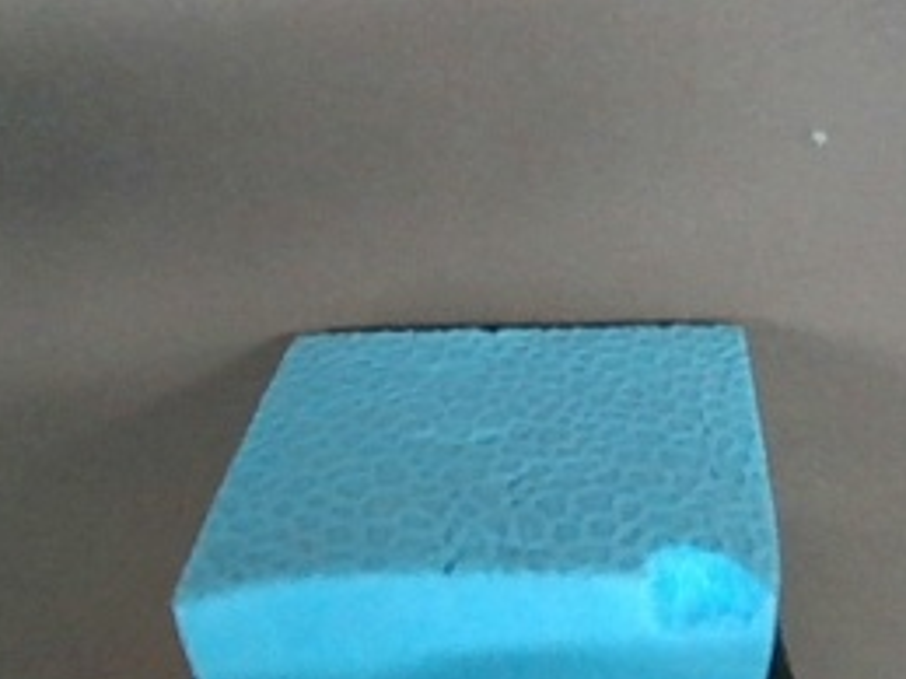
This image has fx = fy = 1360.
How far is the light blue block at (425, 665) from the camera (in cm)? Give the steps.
Real size ≈ 5.2 cm
Edges: (190, 665), (767, 665)
Apparent size = 767 − 190 = 577 px
Distance = focal length × real size ÷ apparent size = 1360 × 5.2 ÷ 577 = 12.3 cm
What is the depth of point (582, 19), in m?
0.175
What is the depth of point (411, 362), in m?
0.165
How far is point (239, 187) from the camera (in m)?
0.181
